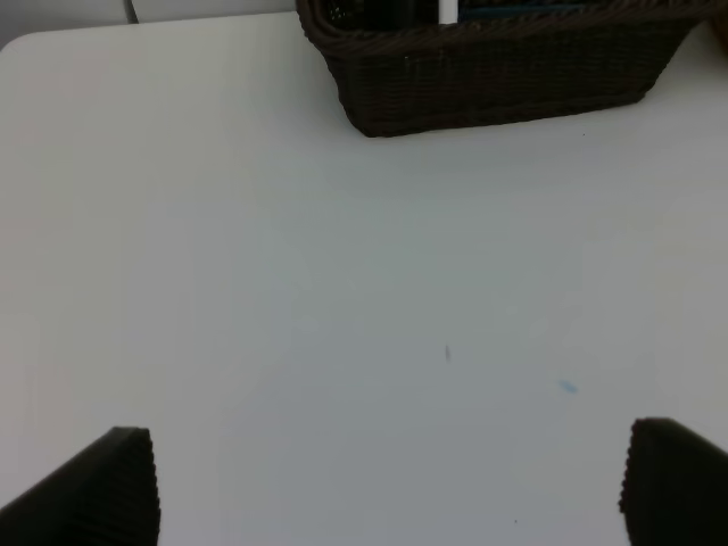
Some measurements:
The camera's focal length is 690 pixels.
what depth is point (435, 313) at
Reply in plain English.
The estimated depth of point (435, 313) from the camera is 0.437 m.

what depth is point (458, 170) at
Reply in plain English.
The estimated depth of point (458, 170) from the camera is 0.505 m.

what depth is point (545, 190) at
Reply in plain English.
The estimated depth of point (545, 190) from the camera is 0.491 m.

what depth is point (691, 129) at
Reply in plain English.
The estimated depth of point (691, 129) from the camera is 0.520 m.

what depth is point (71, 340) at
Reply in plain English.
The estimated depth of point (71, 340) from the camera is 0.435 m.

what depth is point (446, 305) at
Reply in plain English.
The estimated depth of point (446, 305) from the camera is 0.440 m.

